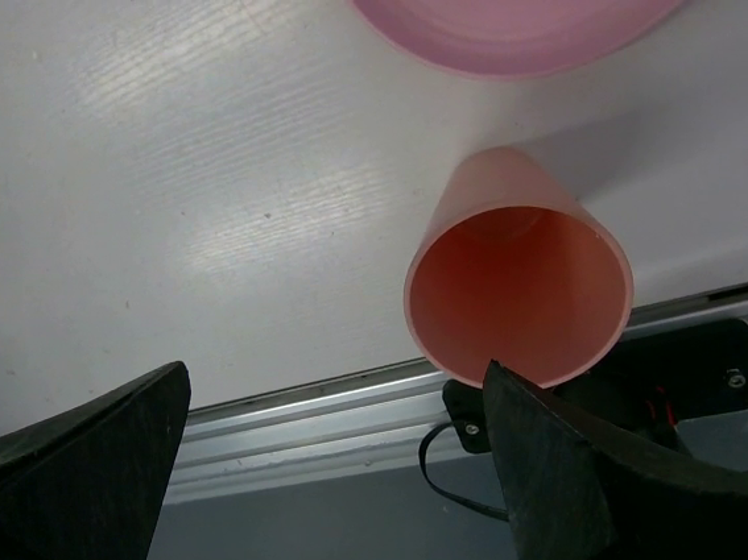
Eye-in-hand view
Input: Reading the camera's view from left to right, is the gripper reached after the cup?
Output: No.
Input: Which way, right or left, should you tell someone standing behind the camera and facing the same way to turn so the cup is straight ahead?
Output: Right.
